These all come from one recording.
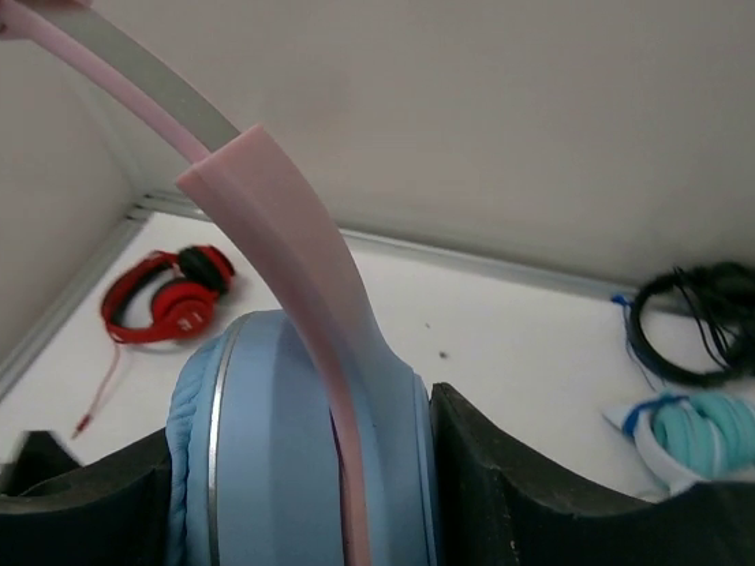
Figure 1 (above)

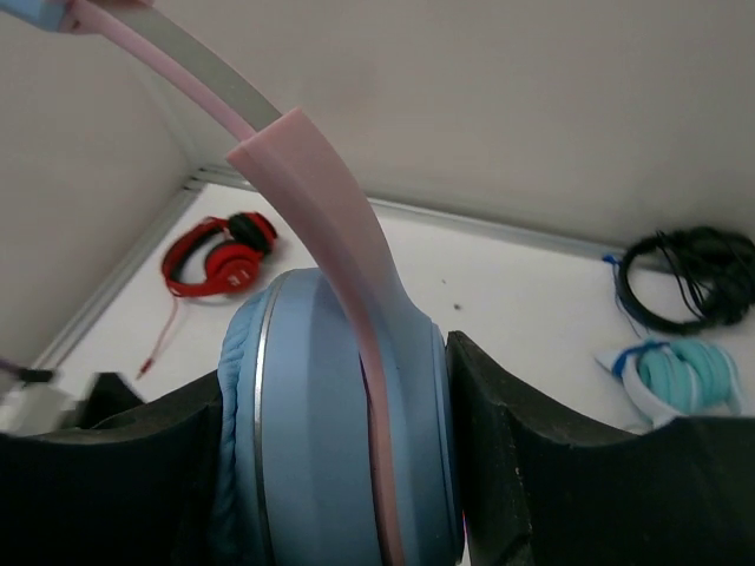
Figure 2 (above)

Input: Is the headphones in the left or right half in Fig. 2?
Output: left
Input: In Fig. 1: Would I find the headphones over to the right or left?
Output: left
